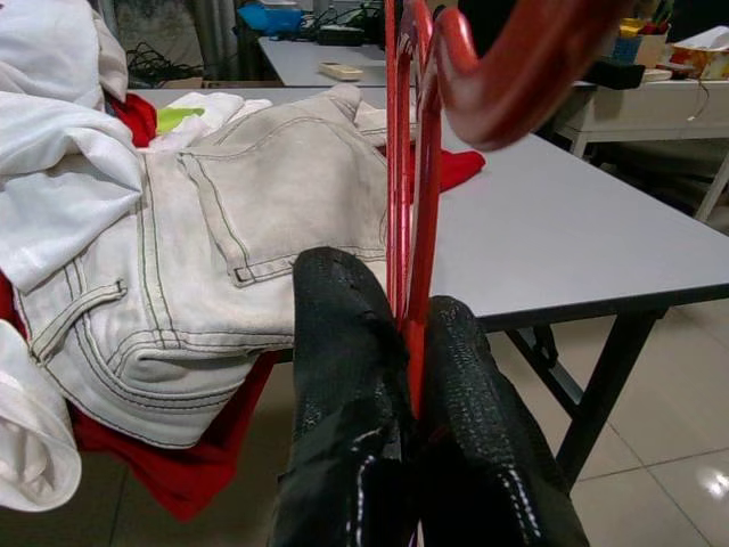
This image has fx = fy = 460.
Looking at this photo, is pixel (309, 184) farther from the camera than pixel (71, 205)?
Yes
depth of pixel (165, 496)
Somewhere near 0.261 metres.
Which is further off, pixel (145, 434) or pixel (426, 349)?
My answer is pixel (145, 434).
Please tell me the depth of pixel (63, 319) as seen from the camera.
Maybe 0.217 metres.
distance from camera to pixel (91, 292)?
I'd say 0.223 metres.
